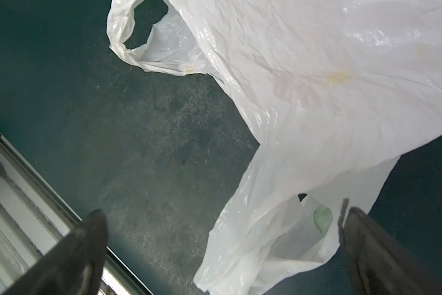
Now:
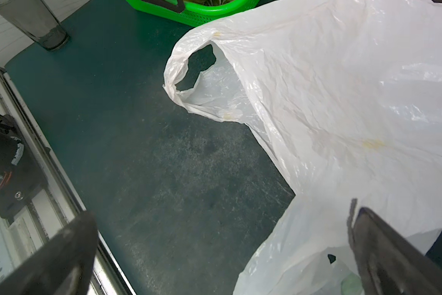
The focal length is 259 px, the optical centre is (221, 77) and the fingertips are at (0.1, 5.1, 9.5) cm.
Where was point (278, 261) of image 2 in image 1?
[246, 216]
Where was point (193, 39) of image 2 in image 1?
out of view
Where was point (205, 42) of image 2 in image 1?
out of view
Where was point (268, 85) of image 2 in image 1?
[221, 30]
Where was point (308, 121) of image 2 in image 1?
[268, 63]
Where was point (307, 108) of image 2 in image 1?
[266, 49]
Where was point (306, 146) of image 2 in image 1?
[267, 92]
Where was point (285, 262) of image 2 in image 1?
[252, 215]
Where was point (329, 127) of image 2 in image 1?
[291, 67]
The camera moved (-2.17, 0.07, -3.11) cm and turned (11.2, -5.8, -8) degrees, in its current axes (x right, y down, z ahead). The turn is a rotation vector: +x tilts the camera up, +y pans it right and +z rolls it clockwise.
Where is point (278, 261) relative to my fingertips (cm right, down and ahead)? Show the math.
In image 1: (246, 216)
Lens distortion: small
Without the rotation = (246, 216) rotated by (-11.2, 5.8, 8) degrees = (252, 297)
Shift in y = 297 − 261 = 36 px
Pixels from centre = 297 − 77 = 220 px
Depth = (focal length × move down − pixels from centre × move ahead) / shift = (259 × 0.07 − 220 × (-3.11)) / 36 = (18.13 − (-684.2)) / 36 = 702.33 / 36 = 19.5 cm
Right of the camera ≈ 4.2 cm
Down from the camera ≈ 13.0 cm
Offset = (right, down, depth) − fingertips = (4.2, 13.0, 19.5) − (0.1, 5.1, 9.5) = (4.1, 7.9, 10.0) cm
Between the fingers? no
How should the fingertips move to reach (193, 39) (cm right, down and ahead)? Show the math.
In image 1: out of view, so can't triangulate
Depth ≈ 33.9 cm
Right of the camera ≈ -3.7 cm
Down from the camera ≈ -4.6 cm
Offset = (right, down, depth) − fingertips = (-3.7, -4.6, 33.9) − (0.1, 5.1, 9.5) = (-3.8, -9.7, 24.4) cm
Between the fingers? no
